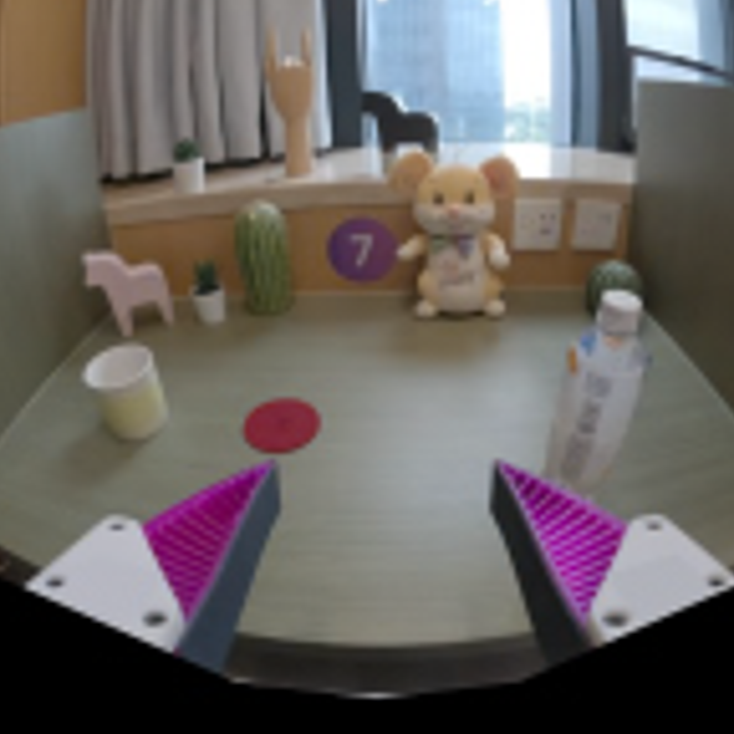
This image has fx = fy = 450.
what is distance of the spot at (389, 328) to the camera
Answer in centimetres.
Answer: 68 cm
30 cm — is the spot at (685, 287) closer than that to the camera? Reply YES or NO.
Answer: NO
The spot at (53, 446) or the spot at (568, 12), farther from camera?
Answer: the spot at (568, 12)
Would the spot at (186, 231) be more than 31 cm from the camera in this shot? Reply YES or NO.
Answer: YES
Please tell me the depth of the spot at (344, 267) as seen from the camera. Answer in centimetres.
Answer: 76 cm
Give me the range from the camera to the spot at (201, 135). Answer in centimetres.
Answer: 87 cm
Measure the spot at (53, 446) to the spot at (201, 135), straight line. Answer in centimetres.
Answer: 75 cm
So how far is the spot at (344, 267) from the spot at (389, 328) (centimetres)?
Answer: 16 cm
